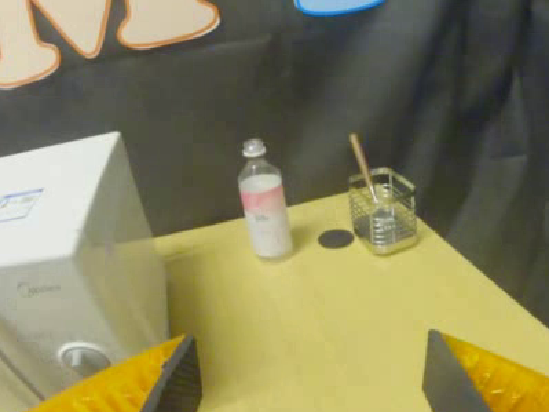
[request] I'd like the distance from the camera to the point at (434, 204).
[reply] Its depth is about 85.8 centimeters.
[request] What's the spatial distance between the point at (434, 204) and the point at (252, 343)?
[reply] That's roughly 53.6 centimeters.
[request] Where along the depth axis is the point at (80, 26), counting from the camera?
[reply] The camera is 54.1 centimeters from the point at (80, 26).
[request] Camera-to-point at (189, 254) range?
[reply] Around 70.0 centimeters.
[request] Give me the range from the camera to the point at (255, 279).
[reply] Somewhere near 61.8 centimeters.
[request] Which one's further back, the point at (252, 343) or the point at (445, 259)?
[reply] The point at (445, 259) is the more distant one.
[request] I want to know how far the point at (66, 145) is from the camera.
[reply] About 51.8 centimeters.
